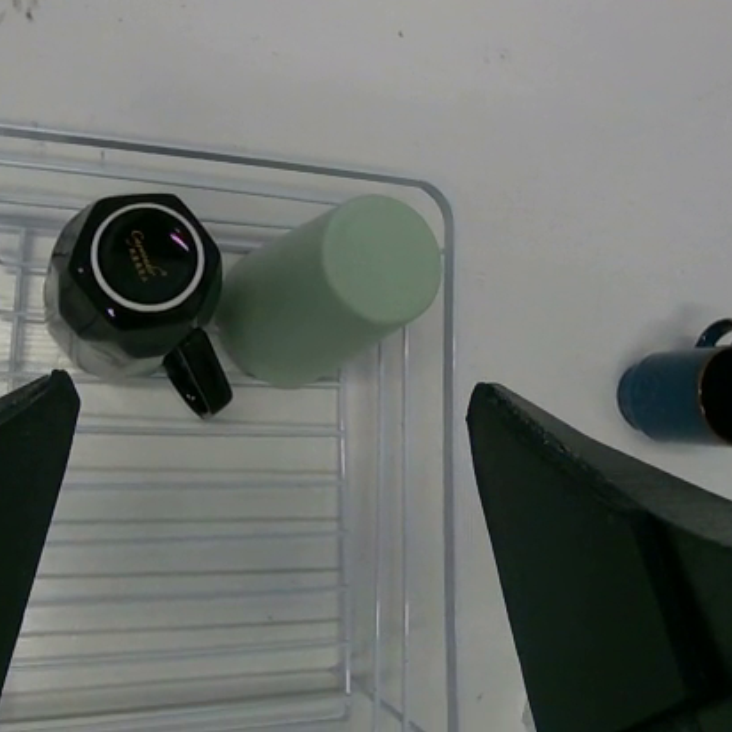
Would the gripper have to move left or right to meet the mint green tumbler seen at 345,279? right
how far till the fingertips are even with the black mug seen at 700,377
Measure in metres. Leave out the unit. 0.16
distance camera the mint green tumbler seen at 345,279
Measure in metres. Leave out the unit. 0.30
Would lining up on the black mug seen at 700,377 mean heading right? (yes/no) yes
